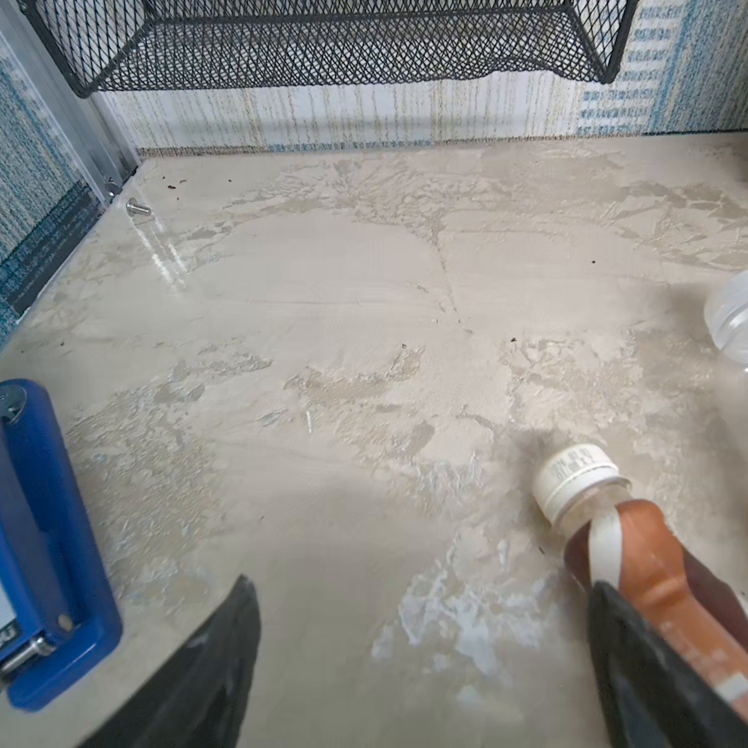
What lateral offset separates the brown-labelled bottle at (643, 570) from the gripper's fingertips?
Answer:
Right: 69mm
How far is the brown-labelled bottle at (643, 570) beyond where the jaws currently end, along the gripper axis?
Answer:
25mm
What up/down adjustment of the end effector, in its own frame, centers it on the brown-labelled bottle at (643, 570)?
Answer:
Down: 22mm
